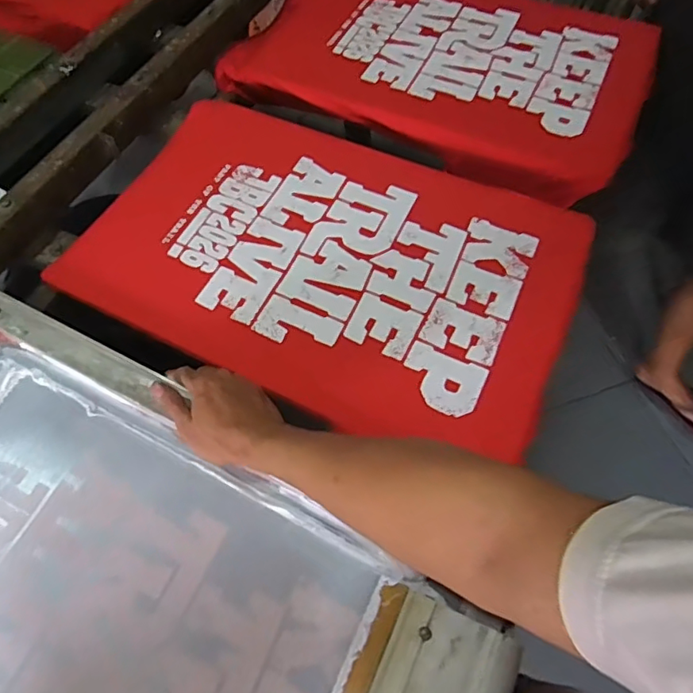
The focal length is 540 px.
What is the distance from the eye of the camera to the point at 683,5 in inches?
36.78

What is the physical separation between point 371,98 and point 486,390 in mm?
520

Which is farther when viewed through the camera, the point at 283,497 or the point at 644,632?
the point at 283,497

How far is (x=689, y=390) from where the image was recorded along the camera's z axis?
4.969ft

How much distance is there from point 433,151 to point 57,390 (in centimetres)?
62.5

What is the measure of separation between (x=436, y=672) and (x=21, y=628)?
1.206ft

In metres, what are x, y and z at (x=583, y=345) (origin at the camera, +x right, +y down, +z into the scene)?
(0.716, -0.007, 1.702)

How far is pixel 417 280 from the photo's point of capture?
2.229 feet

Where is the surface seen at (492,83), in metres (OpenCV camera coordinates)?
(0.231, -0.418, 0.852)

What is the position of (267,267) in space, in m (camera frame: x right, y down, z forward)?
(-0.101, -0.101, 0.683)

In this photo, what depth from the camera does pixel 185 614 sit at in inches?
19.80

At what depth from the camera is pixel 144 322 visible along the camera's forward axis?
64.3cm

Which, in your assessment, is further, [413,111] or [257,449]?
[413,111]

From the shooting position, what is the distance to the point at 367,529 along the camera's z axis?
1.301 feet

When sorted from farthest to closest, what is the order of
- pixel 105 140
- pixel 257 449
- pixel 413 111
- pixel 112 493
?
pixel 413 111, pixel 105 140, pixel 112 493, pixel 257 449

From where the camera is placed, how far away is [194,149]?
79.0cm

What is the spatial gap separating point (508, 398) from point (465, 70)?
22.63 inches

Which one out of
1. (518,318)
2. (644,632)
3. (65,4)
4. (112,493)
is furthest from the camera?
(65,4)

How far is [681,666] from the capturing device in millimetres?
228

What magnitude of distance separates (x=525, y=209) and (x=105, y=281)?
1.820ft

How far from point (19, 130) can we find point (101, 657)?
70.9 cm

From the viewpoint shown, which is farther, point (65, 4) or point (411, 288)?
point (65, 4)

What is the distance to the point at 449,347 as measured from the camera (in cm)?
63.7
